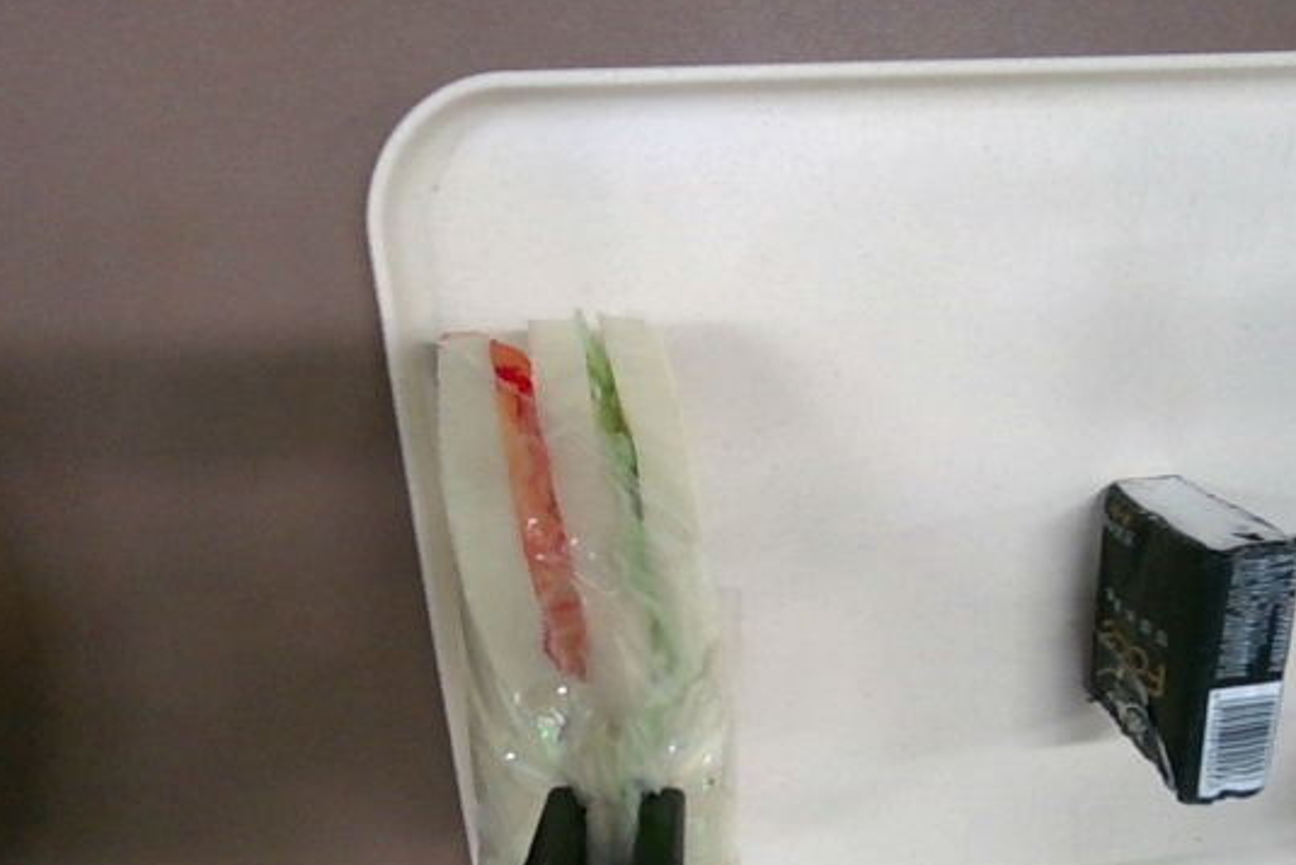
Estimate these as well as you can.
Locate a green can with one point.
no green can visible
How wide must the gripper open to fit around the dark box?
5.4 cm
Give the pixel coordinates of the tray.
x=1013, y=272
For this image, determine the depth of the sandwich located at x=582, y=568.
18.9 cm
